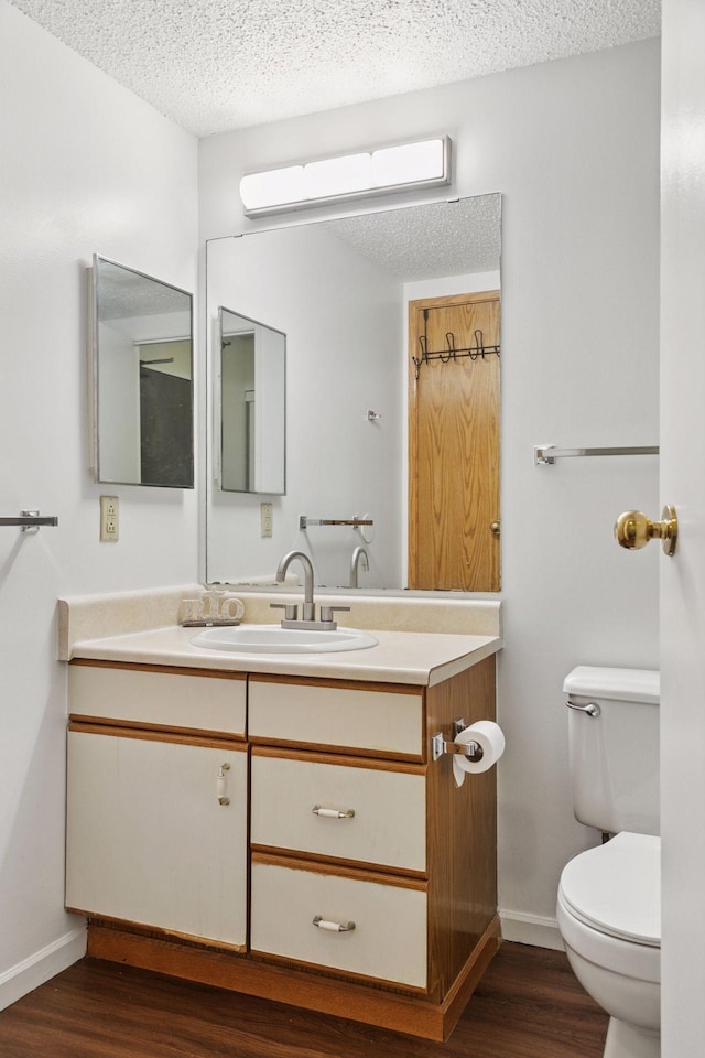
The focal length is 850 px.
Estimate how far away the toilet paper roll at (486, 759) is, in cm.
191.3
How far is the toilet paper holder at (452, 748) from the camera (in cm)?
190.4
